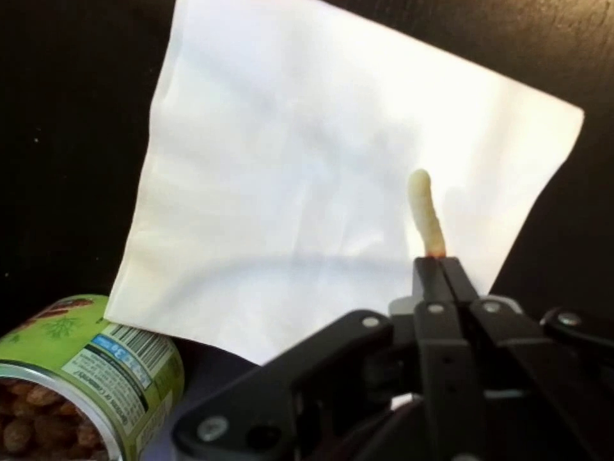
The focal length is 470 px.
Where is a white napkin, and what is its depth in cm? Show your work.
Position in the image: (309, 104)
Edge pixels: (150, 142), (510, 246)
Size in the image = sqrt((510 - 150)**2 + (246 - 142)**2) = 375 px
True size ~ 16.7 cm
Depth = focal length * true size / size in the image = 470 * 16.7 / 375 = 20.9 cm
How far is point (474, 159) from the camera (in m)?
0.198
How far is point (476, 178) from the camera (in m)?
0.201
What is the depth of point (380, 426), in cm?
9.0
